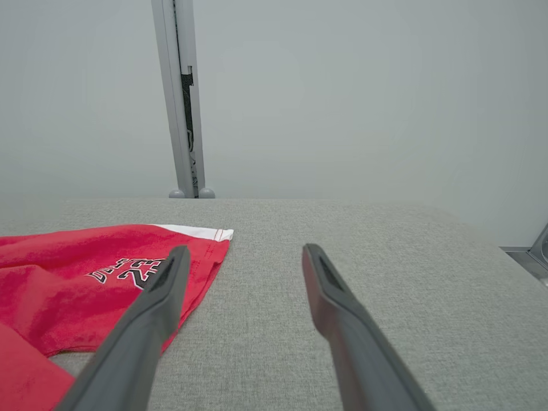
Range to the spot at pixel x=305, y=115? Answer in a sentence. From the viewpoint of this photo, the spot at pixel x=305, y=115 is 62.0cm away.
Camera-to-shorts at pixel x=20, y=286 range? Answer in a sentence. The shorts at pixel x=20, y=286 have a depth from the camera of 18.4cm.
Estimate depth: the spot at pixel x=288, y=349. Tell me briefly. The spot at pixel x=288, y=349 sits 18.9cm from the camera.
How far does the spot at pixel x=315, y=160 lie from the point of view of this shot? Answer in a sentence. The spot at pixel x=315, y=160 has a depth from the camera of 67.2cm.
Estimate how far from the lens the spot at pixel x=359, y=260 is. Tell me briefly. The camera depth at the spot at pixel x=359, y=260 is 28.4cm.
